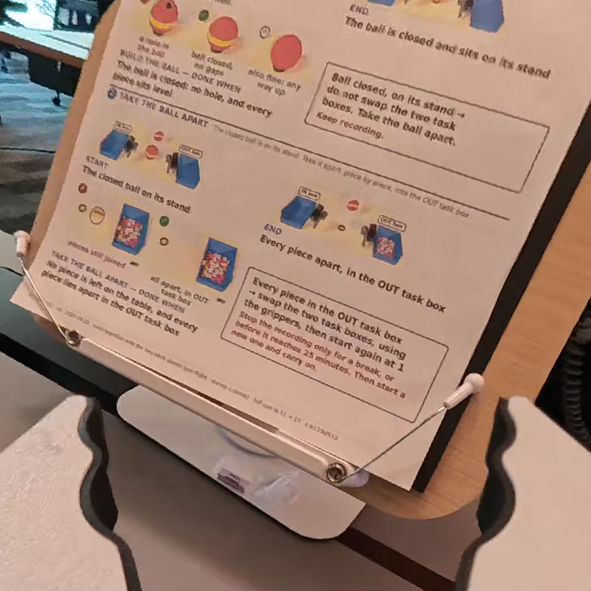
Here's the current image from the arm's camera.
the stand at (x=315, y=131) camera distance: 339 millimeters.
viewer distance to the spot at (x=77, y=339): 346 millimeters.
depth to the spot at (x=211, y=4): 373 millimeters.
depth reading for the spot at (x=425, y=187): 315 millimeters.
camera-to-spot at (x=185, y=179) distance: 357 millimeters.
